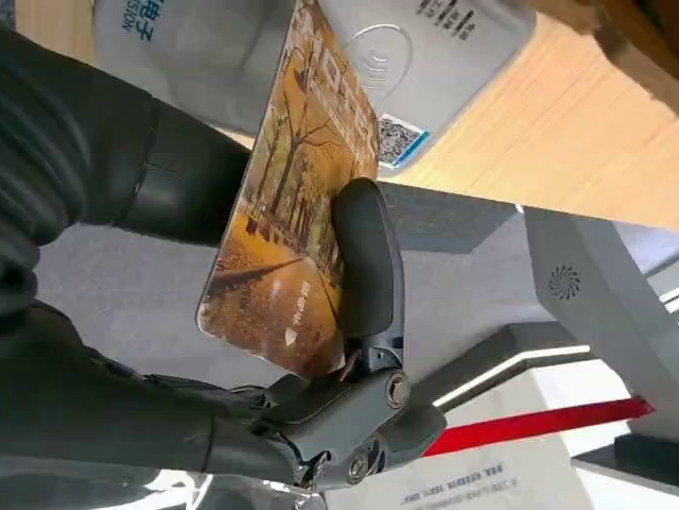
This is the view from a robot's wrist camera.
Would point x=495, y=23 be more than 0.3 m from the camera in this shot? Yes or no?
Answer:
No.
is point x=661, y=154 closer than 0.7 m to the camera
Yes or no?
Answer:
Yes.
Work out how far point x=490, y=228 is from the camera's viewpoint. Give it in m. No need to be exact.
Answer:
Roughly 1.78 m.
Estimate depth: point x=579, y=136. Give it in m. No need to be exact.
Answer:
Roughly 0.25 m.
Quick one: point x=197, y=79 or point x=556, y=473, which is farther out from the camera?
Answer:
Point x=556, y=473.
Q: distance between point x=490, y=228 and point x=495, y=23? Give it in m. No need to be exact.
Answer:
Roughly 1.72 m.
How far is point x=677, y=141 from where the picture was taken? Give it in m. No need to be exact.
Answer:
Roughly 0.28 m.
